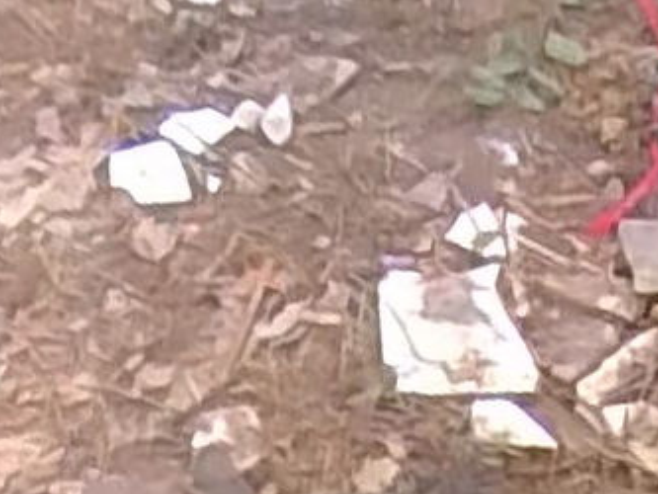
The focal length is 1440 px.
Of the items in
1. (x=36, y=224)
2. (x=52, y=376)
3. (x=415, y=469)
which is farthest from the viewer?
(x=36, y=224)

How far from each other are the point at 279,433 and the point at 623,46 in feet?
1.379

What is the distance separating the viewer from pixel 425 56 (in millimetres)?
1051

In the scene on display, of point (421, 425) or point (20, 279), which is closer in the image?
point (421, 425)

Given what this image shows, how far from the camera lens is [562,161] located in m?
0.973

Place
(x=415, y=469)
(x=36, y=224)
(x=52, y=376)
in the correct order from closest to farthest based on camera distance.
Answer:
(x=415, y=469), (x=52, y=376), (x=36, y=224)

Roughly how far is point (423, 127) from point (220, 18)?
0.210m

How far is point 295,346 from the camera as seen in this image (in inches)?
33.78

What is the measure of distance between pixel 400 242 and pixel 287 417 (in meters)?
0.160

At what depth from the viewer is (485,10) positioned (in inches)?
42.34

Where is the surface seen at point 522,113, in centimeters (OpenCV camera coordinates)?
(13.6, -9.4, 100.8)

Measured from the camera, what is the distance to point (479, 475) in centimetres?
78.7

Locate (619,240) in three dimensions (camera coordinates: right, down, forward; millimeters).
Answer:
(186, -4, 915)

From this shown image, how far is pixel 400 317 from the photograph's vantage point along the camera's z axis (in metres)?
0.864

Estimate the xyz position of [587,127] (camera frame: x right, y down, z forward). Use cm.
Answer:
(18.0, -8.3, 99.6)

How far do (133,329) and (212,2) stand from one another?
0.341m

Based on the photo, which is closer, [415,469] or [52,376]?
[415,469]

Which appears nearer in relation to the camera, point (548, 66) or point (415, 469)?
point (415, 469)

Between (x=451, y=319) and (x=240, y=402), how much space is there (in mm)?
136

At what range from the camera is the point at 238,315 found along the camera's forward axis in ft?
2.917

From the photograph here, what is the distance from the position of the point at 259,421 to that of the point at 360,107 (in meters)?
0.281

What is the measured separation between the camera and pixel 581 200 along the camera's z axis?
941 millimetres

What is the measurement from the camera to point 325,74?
1.047 metres
